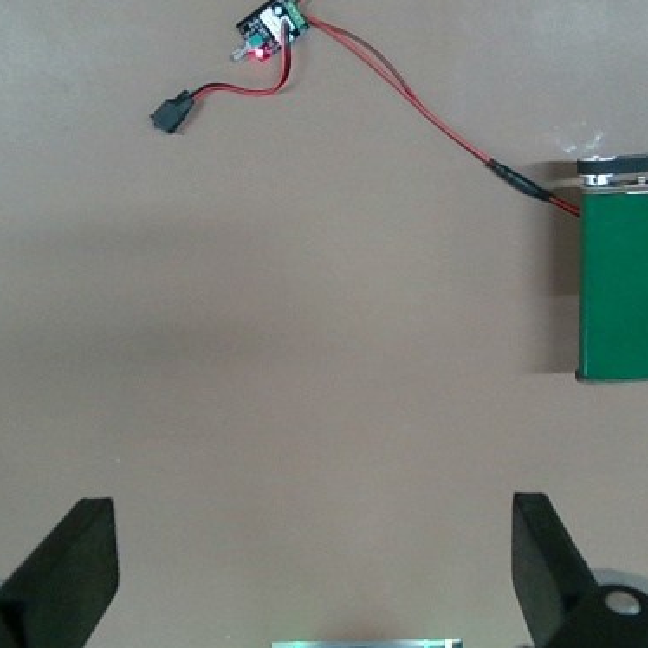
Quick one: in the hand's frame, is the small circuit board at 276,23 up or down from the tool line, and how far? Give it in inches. 8.4 in up
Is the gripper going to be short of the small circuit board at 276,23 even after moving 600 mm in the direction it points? no
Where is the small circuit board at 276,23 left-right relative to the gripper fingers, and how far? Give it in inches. 2.2 in to the left
